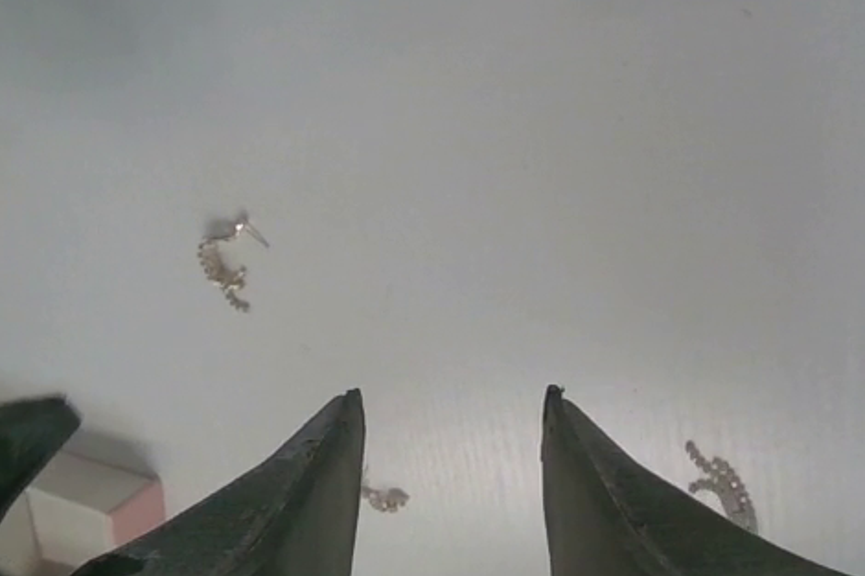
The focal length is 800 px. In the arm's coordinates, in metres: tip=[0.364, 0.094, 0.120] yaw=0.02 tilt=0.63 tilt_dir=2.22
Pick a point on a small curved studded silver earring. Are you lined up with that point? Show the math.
Small curved studded silver earring: pixel (221, 275)
Where the gripper would land if lowered vertically: (593, 249)
Offset right in the image ≈ -0.142 m
Offset up in the image ≈ -0.027 m
Image right, in the arm's axes = (cos(yaw), sin(yaw)) = (cos(0.02), sin(0.02)) = (1.000, 0.020)
Image up, in the arm's axes = (-sin(yaw), cos(yaw)) = (-0.020, 1.000)
Move = offset right × image right + offset up × image up = -0.142 × (1.000, 0.020) + (-0.027) × (-0.020, 1.000) = (-0.141, -0.030) m
Goal = tip + move = (0.364, 0.094) + (-0.141, -0.030) = (0.223, 0.064) m
Distance to move = √((-0.141)² + (-0.030)²) = 0.144 m
Lined up (within 0.02 m)? 0.144 ≥ 0.02, so no
